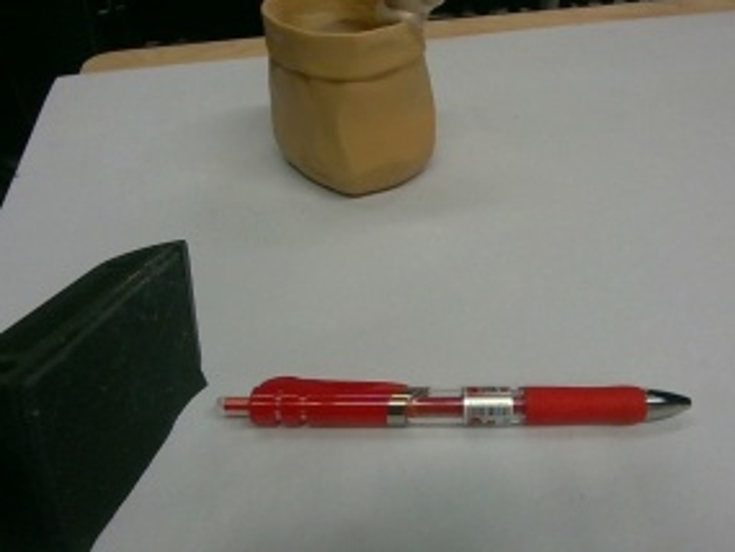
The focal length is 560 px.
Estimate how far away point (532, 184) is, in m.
0.286
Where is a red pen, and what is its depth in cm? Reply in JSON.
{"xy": [452, 406], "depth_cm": 17.8}
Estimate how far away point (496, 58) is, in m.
0.414
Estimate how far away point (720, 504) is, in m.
0.162
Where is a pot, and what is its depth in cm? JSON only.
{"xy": [352, 86], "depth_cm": 24.2}
